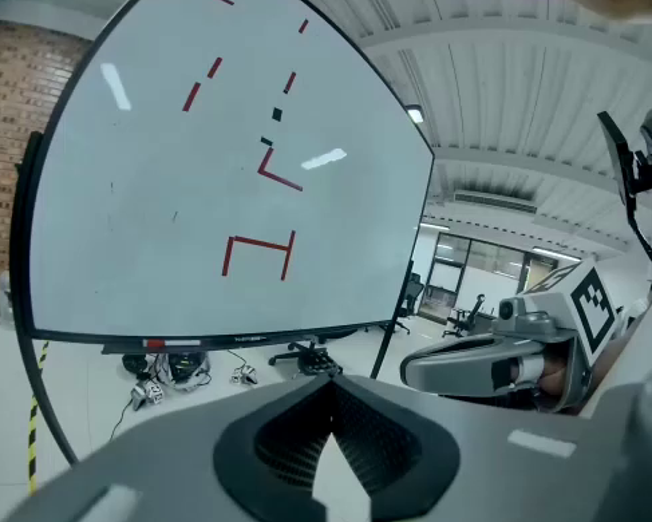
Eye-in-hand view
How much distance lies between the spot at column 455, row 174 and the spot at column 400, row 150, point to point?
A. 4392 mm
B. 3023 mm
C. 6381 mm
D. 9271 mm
B
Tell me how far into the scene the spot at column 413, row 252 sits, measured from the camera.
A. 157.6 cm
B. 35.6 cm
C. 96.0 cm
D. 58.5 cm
C
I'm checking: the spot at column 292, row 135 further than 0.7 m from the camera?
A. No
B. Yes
A
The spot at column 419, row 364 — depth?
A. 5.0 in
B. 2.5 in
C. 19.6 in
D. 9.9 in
A
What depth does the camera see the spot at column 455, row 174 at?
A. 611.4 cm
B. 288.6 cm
B
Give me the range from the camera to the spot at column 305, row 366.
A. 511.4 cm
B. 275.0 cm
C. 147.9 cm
C
